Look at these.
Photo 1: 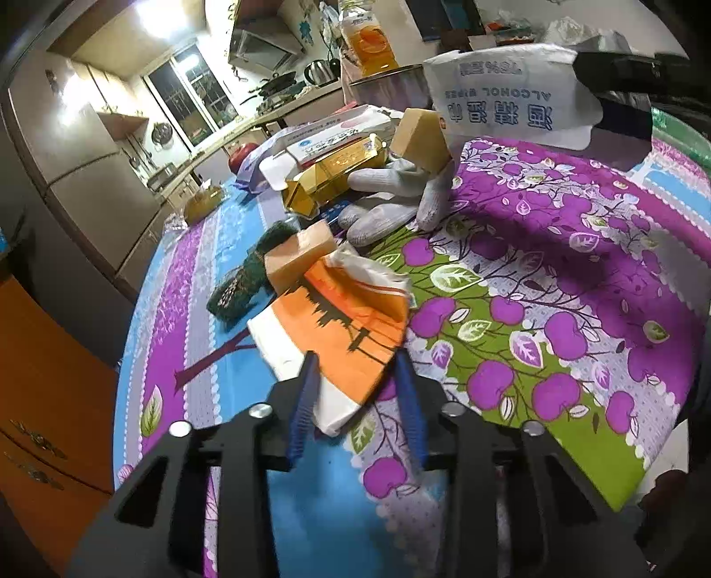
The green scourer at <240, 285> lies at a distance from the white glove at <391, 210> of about 0.122m.
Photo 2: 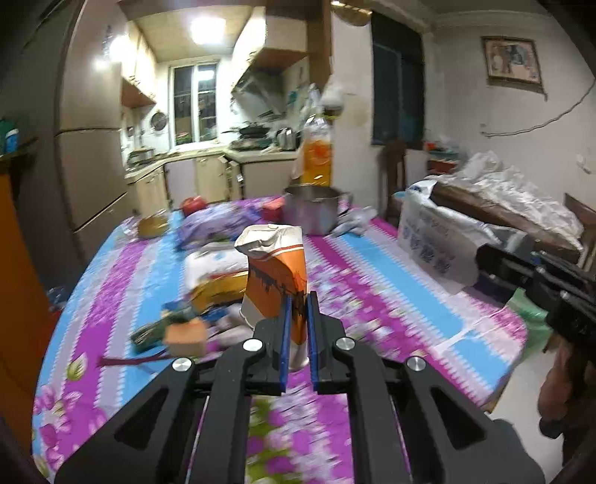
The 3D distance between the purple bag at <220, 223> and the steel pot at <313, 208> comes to 0.198m.
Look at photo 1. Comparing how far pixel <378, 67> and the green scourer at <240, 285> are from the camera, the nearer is the green scourer at <240, 285>.
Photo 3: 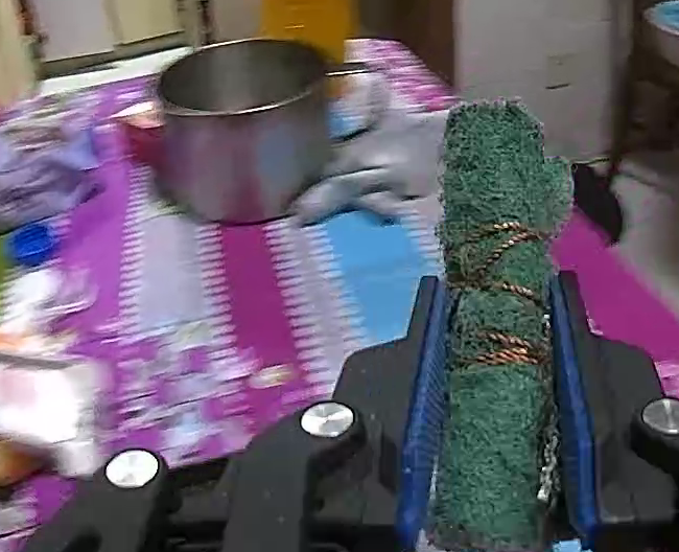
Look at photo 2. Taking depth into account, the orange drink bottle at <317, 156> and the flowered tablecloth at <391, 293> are 0.424m apart.
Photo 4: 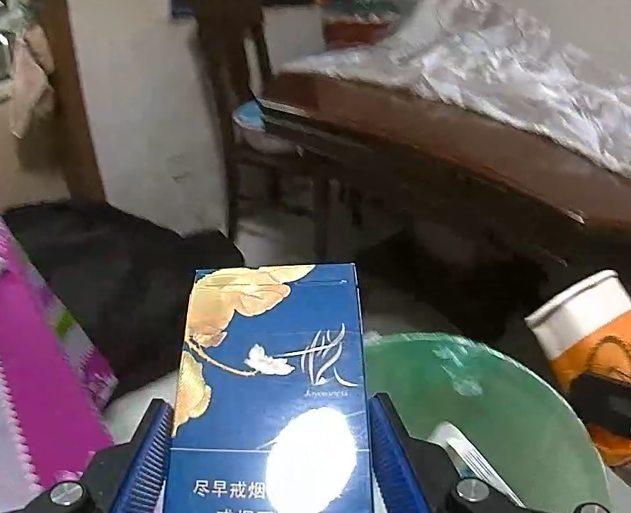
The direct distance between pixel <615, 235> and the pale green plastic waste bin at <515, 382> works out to 0.305m.
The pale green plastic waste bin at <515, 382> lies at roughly 0.292m from the camera.
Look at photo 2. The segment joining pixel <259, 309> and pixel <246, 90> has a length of 2.741m.
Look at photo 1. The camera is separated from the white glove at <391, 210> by 0.187m.
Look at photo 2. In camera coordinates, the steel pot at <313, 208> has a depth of 0.472m.
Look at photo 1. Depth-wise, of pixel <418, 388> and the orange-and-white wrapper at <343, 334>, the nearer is pixel <418, 388>.
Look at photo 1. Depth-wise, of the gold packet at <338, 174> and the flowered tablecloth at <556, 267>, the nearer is the flowered tablecloth.
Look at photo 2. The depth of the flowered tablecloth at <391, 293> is 0.330m.
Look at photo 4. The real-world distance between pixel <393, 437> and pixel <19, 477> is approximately 0.246m.
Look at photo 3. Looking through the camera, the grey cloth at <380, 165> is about 0.425m away.
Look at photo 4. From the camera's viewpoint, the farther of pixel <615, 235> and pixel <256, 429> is pixel <615, 235>.
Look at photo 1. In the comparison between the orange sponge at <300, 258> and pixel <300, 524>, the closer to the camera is pixel <300, 524>.
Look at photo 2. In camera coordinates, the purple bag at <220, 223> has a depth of 0.458m.
